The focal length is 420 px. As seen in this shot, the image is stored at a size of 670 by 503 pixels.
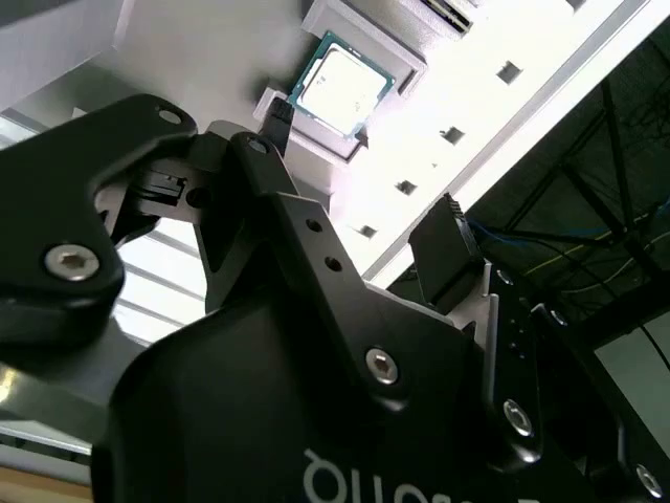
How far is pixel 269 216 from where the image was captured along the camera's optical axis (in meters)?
0.091

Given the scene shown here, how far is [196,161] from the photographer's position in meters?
0.102

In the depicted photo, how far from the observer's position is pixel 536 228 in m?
1.267

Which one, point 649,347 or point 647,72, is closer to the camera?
point 647,72

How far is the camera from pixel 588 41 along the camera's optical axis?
0.637 feet

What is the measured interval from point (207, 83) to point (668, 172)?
139.9cm

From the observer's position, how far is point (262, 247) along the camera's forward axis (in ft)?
0.310

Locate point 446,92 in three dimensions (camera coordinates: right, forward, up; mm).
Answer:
(58, 211, 80)

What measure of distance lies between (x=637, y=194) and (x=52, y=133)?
4.852 ft

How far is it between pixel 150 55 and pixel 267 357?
18.3 cm

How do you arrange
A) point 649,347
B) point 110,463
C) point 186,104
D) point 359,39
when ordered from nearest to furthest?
1. point 110,463
2. point 359,39
3. point 186,104
4. point 649,347

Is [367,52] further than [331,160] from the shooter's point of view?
No

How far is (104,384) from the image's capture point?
60 millimetres

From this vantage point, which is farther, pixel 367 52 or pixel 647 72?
pixel 647 72

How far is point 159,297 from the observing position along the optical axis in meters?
0.313

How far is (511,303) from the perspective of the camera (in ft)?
0.372

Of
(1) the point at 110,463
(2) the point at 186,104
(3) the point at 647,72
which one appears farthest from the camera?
(3) the point at 647,72

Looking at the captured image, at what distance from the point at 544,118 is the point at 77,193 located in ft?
0.731

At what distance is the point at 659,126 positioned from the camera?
1.074 metres

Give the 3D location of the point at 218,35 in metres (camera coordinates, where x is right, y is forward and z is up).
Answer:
(-0.053, 0.189, 0.099)

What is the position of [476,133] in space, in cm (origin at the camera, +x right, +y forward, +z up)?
(7.9, 22.6, 6.3)

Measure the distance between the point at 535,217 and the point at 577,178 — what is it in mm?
176
